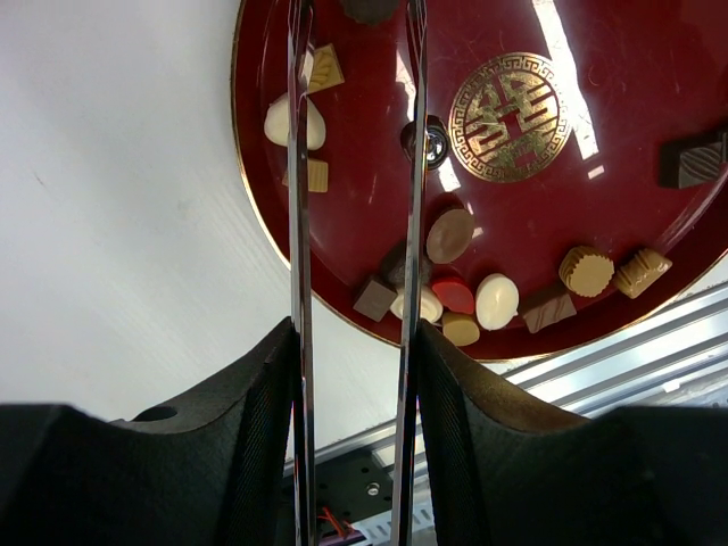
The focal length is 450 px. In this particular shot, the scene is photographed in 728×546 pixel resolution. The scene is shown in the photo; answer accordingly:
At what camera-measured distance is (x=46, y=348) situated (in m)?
0.322

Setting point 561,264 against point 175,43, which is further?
point 561,264

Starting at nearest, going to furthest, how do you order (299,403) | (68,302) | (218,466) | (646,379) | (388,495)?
(218,466) → (299,403) → (68,302) → (646,379) → (388,495)

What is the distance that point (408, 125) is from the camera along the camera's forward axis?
0.250 m

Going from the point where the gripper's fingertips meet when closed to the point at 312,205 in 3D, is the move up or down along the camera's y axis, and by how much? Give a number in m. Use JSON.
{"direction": "up", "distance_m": 0.061}

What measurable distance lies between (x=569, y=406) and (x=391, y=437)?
0.467ft

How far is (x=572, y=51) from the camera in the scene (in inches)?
9.24

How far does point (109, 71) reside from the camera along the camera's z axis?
0.241m

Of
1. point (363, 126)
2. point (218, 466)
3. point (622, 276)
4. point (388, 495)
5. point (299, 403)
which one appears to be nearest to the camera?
point (218, 466)

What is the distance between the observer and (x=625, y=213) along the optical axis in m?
0.275

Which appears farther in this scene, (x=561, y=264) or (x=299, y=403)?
(x=561, y=264)

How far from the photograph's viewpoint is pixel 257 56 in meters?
0.228

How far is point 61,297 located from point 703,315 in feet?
1.469

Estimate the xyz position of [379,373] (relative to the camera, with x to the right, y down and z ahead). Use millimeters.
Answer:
(11, 73, 334)

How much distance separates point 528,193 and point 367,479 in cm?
26.4

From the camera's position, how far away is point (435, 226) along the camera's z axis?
0.261m

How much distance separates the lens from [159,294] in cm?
30.2

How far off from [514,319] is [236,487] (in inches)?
10.39

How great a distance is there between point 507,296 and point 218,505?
245 millimetres

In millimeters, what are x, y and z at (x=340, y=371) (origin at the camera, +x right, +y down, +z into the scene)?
(-18, 71, 332)

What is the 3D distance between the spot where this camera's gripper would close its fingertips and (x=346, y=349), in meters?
0.178

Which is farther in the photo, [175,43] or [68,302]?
[68,302]

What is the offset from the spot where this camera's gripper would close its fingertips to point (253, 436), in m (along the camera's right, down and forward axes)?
(-0.017, 0.011, -0.069)

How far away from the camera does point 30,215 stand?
27.6cm

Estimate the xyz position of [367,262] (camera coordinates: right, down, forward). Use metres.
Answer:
(0.002, -0.009, 0.288)

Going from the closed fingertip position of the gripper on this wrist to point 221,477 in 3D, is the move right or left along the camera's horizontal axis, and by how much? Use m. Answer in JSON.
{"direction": "left", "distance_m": 0.017}

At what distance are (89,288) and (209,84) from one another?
0.162m
